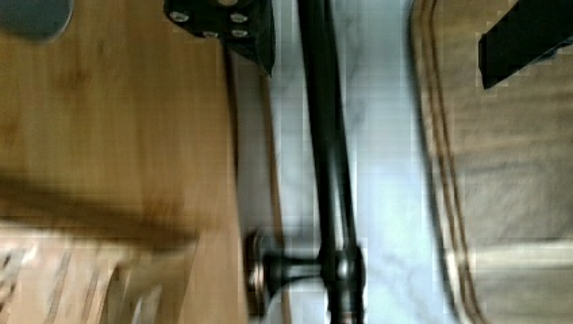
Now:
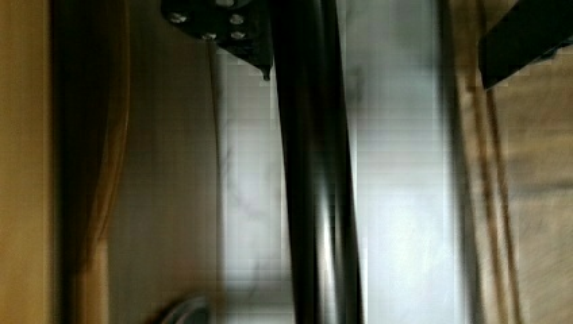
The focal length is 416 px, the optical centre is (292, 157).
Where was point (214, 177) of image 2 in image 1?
[274, 165]
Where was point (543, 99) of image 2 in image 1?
[477, 115]
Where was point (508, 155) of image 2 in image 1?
[455, 152]
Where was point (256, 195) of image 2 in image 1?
[299, 176]
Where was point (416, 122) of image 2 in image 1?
[401, 129]
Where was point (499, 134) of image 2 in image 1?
[449, 139]
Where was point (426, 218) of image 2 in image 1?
[407, 189]
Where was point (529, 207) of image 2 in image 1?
[469, 180]
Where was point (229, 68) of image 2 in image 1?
[281, 95]
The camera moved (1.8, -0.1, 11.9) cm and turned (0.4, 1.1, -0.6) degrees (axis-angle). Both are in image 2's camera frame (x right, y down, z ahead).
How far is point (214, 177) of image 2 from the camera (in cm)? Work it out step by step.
Match in image 1: (274, 165)
Lens distortion: small
With the camera's turn undone = (274, 165) rotated by (-0.4, -1.1, 0.6) degrees = (266, 168)
Disparity in x = 266 - 214 = 52 px
Pixels from centre = 266 - 292 = -26 px
Depth = (focal length * move right - pixels from centre * move ahead) / disparity = (416 * 1.8 - (-26) * 11.9) / 52 = (748.8 - (-309.4)) / 52 = 1058.2 / 52 = 20.4 cm
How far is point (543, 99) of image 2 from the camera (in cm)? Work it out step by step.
Match in image 1: (477, 115)
Lens distortion: small
With the camera's turn undone = (477, 115) rotated by (-0.4, -1.1, 0.6) degrees = (468, 120)
Disparity in x = 468 - 543 = -75 px
Pixels from centre = 468 - 292 = 176 px
Depth = (focal length * move right - pixels from centre * move ahead) / disparity = (416 * 1.8 - 176 * 11.9) / (-75) = (748.8 - 2094.4) / (-75) = -1345.6 / (-75) = 17.9 cm
